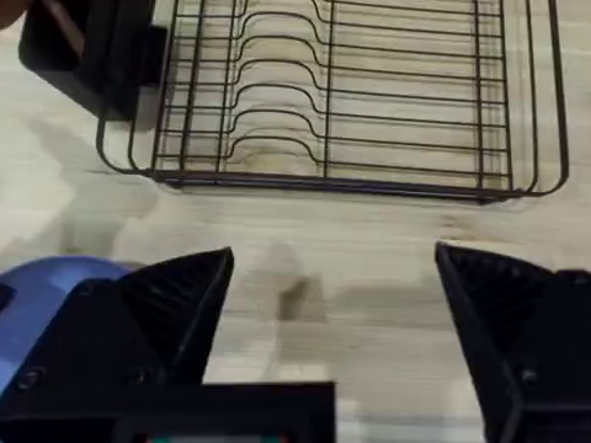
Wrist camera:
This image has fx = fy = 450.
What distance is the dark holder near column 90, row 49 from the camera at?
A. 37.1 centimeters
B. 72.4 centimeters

A

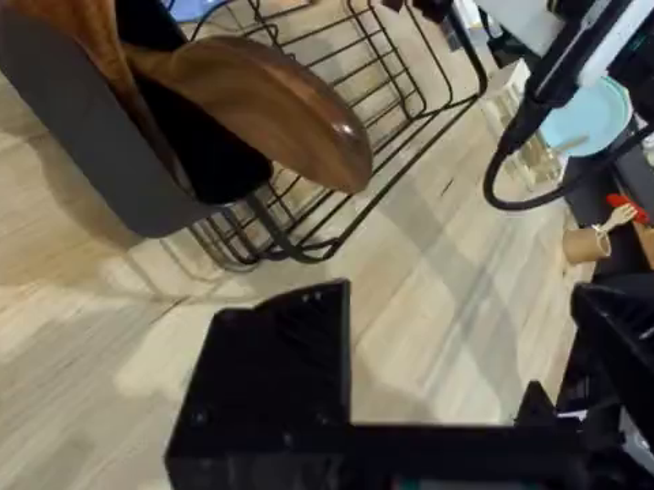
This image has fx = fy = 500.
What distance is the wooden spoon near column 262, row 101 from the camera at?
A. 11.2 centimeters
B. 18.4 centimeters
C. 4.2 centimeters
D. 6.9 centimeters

B

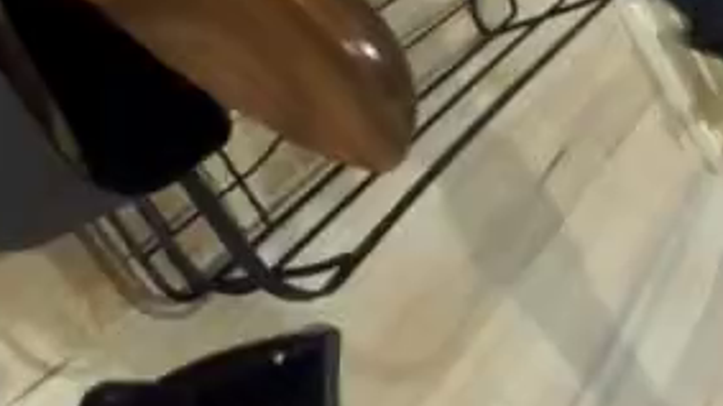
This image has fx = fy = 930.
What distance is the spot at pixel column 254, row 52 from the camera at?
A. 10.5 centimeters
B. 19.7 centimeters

B

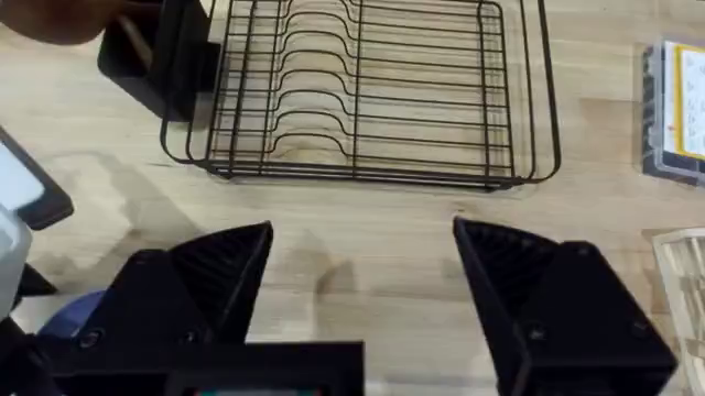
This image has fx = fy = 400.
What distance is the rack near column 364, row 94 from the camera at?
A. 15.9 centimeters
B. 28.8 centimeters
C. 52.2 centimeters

C

